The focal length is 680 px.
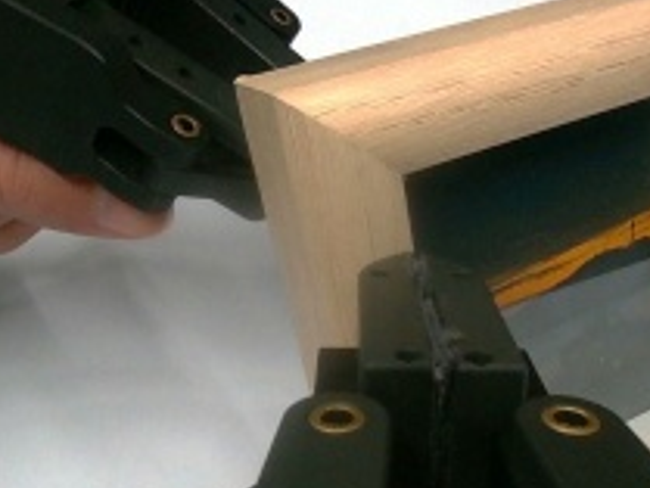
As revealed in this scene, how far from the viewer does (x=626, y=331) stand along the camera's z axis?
0.153 metres

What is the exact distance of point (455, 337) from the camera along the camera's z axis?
0.259ft

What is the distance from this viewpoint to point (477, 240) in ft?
0.378

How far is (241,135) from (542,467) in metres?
0.085

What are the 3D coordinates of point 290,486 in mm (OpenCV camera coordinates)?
(-3, 22, 60)

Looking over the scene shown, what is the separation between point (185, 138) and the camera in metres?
0.119

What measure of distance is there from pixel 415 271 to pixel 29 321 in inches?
6.58

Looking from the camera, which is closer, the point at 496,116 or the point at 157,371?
the point at 496,116

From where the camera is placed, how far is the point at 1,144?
13.0cm

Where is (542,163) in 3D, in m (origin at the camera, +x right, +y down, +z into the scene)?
(0.038, -0.014, 0.118)

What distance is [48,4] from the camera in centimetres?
11.1

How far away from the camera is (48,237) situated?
24.9cm

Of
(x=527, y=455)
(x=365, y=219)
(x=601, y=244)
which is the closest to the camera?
(x=527, y=455)

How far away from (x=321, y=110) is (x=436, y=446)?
44 millimetres

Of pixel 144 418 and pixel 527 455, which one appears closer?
pixel 527 455

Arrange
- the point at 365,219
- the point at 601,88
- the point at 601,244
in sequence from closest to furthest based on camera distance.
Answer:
the point at 365,219 → the point at 601,88 → the point at 601,244

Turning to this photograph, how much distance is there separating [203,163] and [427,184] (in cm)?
4.5

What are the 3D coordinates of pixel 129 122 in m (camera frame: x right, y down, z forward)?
(-0.033, -0.020, 0.116)

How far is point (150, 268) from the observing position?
236mm

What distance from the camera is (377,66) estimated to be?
94mm

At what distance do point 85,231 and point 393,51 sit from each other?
3.13 inches

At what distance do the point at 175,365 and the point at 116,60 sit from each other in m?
0.114

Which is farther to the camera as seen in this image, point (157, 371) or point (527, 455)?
point (157, 371)
